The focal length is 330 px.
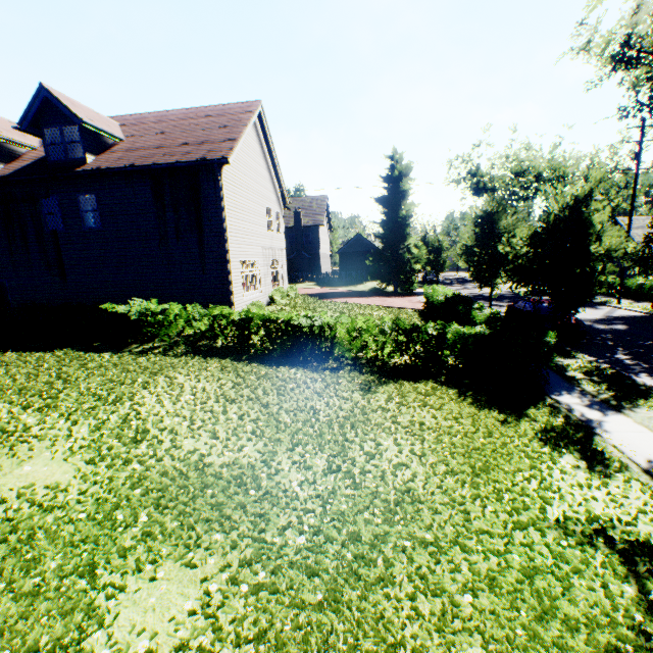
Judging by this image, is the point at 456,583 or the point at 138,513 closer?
the point at 456,583

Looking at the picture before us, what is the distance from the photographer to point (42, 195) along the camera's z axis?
1542 cm

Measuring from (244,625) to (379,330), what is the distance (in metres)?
8.51

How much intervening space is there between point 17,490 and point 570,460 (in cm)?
919

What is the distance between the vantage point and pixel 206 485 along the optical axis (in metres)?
4.85

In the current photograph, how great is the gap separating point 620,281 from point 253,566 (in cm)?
2958

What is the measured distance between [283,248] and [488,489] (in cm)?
2124

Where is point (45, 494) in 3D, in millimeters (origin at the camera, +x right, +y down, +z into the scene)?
(-3864, 2307, 4488)

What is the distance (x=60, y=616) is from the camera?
10.0ft

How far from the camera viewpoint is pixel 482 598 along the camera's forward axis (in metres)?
3.60

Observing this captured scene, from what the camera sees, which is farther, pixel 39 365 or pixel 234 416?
pixel 39 365

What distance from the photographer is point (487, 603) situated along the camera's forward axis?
355 cm

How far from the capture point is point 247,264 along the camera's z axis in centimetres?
1695

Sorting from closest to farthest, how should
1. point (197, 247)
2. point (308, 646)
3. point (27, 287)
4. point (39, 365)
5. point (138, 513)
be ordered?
point (308, 646) → point (138, 513) → point (39, 365) → point (197, 247) → point (27, 287)

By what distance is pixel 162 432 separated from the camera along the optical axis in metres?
6.12

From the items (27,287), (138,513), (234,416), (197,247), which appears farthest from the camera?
(27,287)

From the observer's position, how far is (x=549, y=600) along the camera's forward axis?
11.8 feet

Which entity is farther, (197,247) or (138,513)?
(197,247)

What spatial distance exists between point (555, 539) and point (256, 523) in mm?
4014

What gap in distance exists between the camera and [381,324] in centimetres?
1058

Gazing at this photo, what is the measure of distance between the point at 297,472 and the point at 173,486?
186 centimetres

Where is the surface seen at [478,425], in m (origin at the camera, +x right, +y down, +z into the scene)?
(3.45, 2.27, 7.44)

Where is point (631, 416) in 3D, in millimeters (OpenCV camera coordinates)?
(7371, 2185, 7902)
